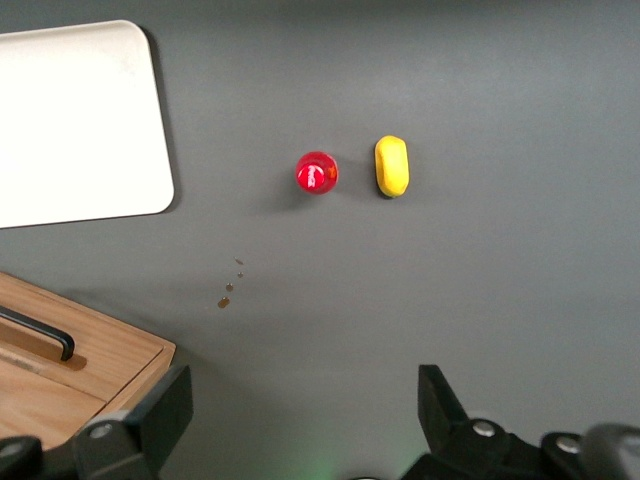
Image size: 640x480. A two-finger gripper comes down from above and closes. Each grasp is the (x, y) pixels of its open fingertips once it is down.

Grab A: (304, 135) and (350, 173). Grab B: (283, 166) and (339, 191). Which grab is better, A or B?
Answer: B

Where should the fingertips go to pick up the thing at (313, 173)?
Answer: [[291, 155], [340, 189]]

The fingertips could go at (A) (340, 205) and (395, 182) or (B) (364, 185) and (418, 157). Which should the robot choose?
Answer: B

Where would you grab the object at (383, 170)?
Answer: [[368, 168], [412, 164]]

